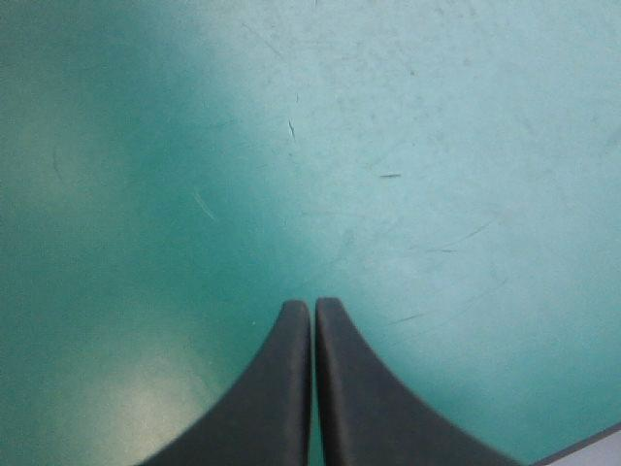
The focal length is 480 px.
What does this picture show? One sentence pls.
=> A close view of a scuffed teal-green surface, with two dark gripper fingers pointing into the frame from the bottom.
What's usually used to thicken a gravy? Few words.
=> Flour or cornstarch
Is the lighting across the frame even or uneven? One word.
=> Uneven
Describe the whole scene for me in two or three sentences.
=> A smooth teal-green surface with scattered scuffs and scratches fills most of the view, paler toward the upper right. Two dark, pointed gripper fingers come up from the bottom edge, nearly touching at their tips. A small strip of a greyish area shows at the lower right corner, past the edge of the green surface.
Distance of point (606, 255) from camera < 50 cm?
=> Yes.
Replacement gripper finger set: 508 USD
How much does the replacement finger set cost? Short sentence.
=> The replacement finger set costs 508 USD.
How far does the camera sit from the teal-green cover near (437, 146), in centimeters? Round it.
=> 23 cm.
